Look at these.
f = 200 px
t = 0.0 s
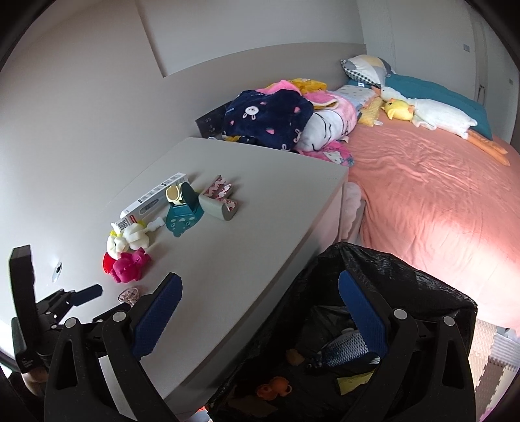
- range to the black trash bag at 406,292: 0.258 m.
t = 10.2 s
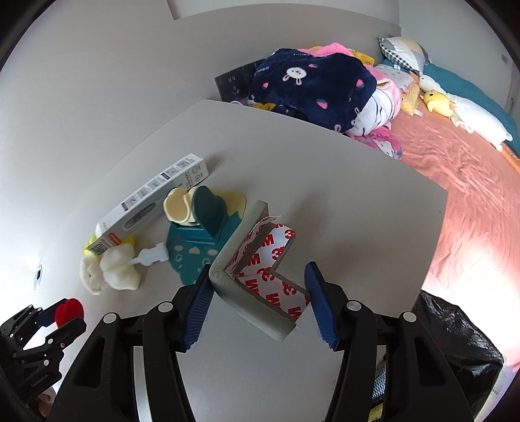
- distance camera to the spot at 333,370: 0.105 m.
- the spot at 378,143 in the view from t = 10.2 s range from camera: 0.435 m.
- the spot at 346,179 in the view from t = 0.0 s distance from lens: 0.311 m.
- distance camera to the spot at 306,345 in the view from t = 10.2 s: 0.120 m.
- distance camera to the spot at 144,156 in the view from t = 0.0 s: 0.479 m.
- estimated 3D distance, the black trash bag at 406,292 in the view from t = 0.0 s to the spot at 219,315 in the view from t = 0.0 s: 0.304 m.
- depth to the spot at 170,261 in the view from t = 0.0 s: 0.261 m.
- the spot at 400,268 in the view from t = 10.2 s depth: 0.132 m.
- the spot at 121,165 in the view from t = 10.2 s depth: 0.311 m.
